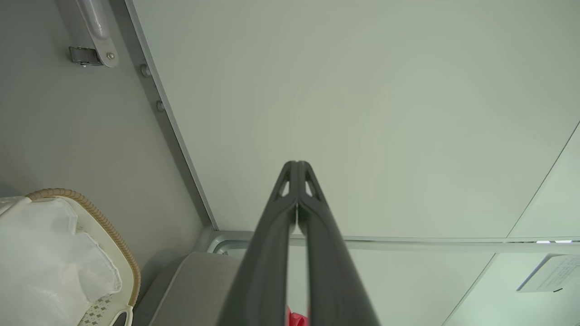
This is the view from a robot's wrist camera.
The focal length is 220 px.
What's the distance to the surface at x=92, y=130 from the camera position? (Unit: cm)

48.3 cm

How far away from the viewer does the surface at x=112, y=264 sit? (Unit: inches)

16.0 in

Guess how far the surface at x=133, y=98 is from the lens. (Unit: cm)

59.5 cm

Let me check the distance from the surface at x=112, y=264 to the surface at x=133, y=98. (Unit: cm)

42.5 cm

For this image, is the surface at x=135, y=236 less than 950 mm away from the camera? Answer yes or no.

yes

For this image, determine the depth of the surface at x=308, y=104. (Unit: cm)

58.7 cm

